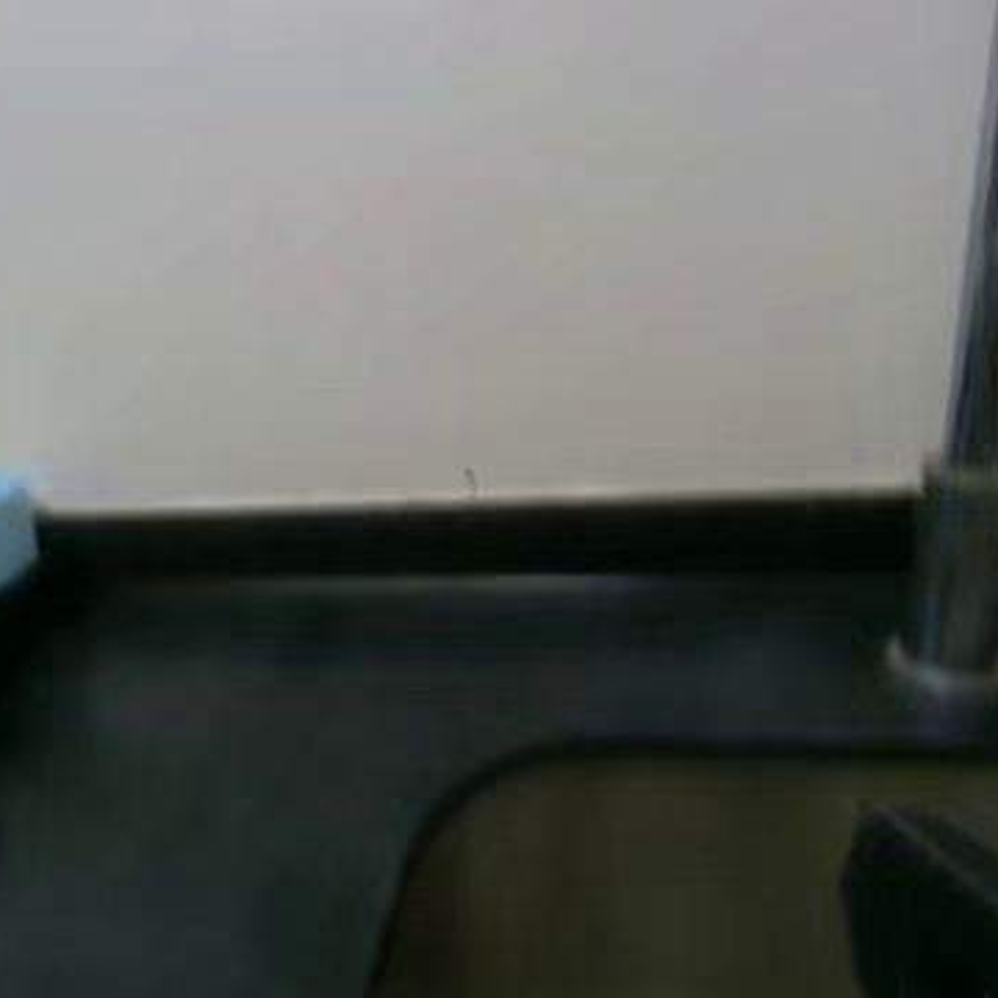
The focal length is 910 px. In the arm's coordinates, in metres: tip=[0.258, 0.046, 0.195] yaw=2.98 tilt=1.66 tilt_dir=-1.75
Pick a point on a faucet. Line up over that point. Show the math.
Faucet: pixel (996, 555)
Going straight down, the gripper lands: below the image
Gap right in the image ≈ 0.212 m
Gap up in the image ≈ 0.245 m
Image right, in the arm's axes = (cos(yaw), sin(yaw)) = (cos(2.98), sin(2.98)) = (-0.987, 0.161)
Image up, in the arm's axes = (-sin(yaw), cos(yaw)) = (-0.161, -0.987)
Move = gap right * image right + gap up * image up = 0.212 * (-0.987, 0.161) + 0.245 * (-0.161, -0.987) = (-0.249, -0.208) m
New position = tip + move = (0.258, 0.046) + (-0.249, -0.208) = (0.009, -0.162) m
Length of the move = sqrt((-0.249)^2 + (-0.208)^2) = 0.324 m
Already lined up (within 0.02 m)? 0.324 >= 0.02, so no
